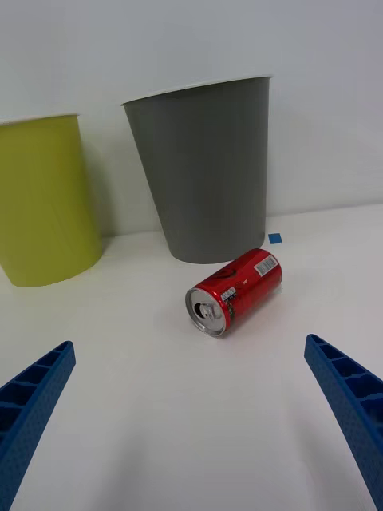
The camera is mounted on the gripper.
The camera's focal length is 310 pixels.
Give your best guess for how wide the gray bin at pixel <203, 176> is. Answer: 16.4 cm
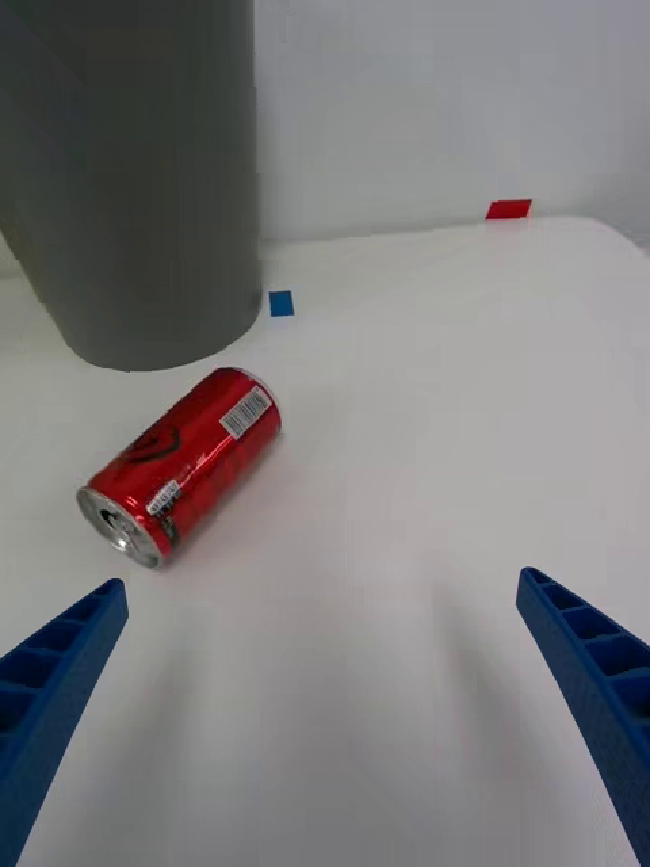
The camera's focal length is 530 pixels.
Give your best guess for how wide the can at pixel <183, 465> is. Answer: 4.9 cm
